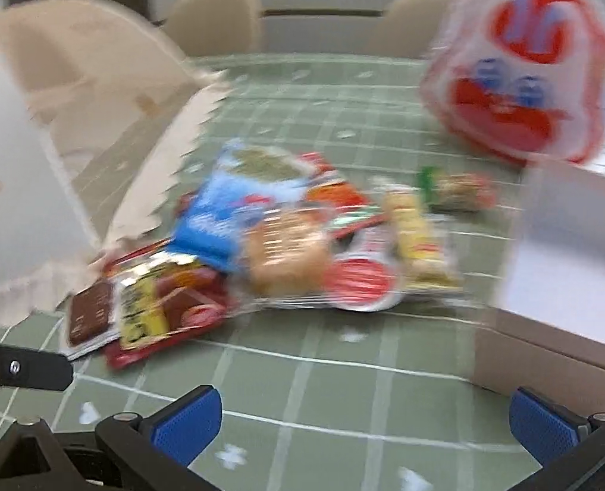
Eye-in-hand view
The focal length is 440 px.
Measured in 3D, the distance from pixel (602, 47) to pixel (352, 88) is 36.7cm.
How much farther pixel (229, 94) is than pixel (429, 185) from the camera: 25.6cm.
Of pixel (425, 298) and pixel (352, 88), the lower depth value goes to pixel (425, 298).
In this image, the depth of pixel (602, 47) is roughly 31.9cm.
Pixel (449, 192) lies at roughly 36.8cm from the camera.
Pixel (229, 94) and pixel (51, 261) sit about 39.4cm from each other.
The picture puts pixel (51, 261) at a depth of 34.2cm.
